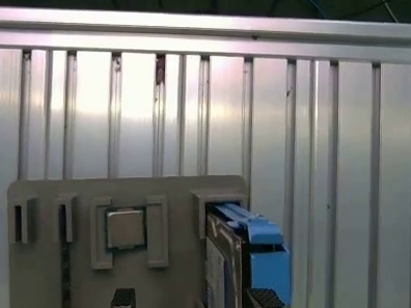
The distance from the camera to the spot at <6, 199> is 0.349 m.
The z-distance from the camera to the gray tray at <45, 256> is 0.343 m.
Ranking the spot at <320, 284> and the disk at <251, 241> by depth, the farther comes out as the spot at <320, 284>.
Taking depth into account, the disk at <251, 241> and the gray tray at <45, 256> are 0.212 m apart.
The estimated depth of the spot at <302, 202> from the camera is 0.386 m.
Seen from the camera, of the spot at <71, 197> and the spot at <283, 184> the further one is the spot at <283, 184>.
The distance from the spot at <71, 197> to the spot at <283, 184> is 0.188 m.
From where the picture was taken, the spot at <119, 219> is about 0.343 m away.
